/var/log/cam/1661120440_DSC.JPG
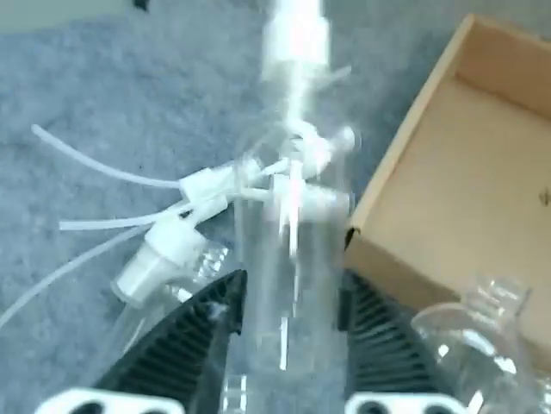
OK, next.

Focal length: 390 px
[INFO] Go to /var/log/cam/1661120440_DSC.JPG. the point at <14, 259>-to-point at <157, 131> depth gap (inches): 1.4
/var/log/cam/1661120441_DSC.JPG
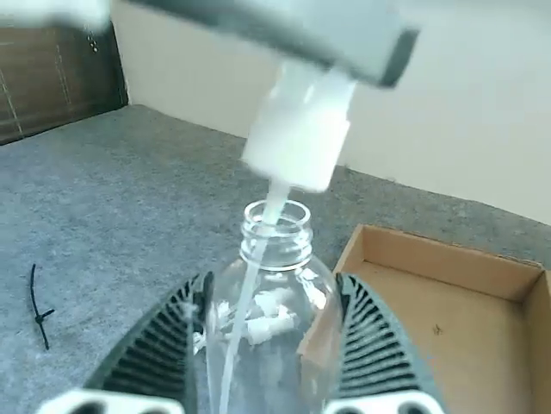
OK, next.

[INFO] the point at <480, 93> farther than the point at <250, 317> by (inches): 11.7
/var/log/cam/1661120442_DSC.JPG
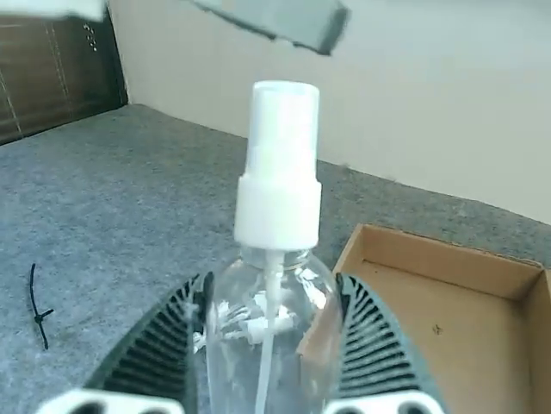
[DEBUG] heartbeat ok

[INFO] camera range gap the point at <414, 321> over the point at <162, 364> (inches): 8.7
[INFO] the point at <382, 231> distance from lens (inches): 13.6
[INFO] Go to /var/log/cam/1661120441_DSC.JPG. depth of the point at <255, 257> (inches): 4.1
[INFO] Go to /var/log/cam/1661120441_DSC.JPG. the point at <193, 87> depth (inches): 24.8
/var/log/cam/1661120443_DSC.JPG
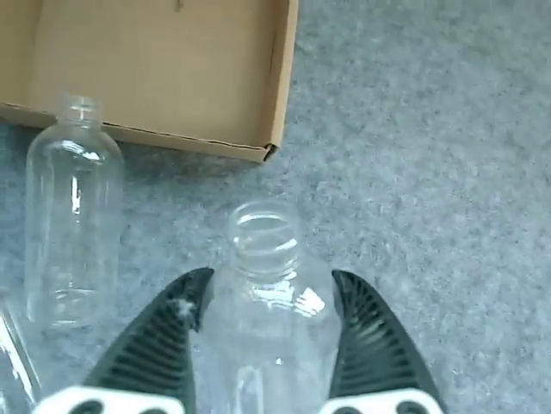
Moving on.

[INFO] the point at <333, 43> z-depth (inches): 10.4
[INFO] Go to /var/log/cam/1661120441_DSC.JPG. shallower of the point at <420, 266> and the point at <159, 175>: point at <420, 266>
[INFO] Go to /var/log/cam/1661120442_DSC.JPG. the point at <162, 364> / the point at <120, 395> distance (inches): 0.5
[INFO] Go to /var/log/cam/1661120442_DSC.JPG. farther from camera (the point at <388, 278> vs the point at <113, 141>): point at <113, 141>
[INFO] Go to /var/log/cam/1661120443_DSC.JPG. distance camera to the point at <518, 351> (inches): 10.3
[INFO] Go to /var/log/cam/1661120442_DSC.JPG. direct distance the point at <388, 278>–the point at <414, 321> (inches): 1.9
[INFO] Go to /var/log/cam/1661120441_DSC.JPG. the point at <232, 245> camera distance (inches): 15.3
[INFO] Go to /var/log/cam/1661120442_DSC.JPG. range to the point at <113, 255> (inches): 14.7
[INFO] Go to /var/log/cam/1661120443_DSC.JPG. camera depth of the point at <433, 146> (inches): 10.7
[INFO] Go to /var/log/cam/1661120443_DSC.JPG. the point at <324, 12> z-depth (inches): 10.5
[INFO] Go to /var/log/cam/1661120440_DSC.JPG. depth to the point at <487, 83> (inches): 9.3
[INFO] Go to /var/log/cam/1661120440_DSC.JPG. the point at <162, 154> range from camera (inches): 8.3
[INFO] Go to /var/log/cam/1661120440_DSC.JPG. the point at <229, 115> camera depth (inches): 8.9
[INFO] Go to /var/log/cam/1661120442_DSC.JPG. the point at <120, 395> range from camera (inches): 2.9
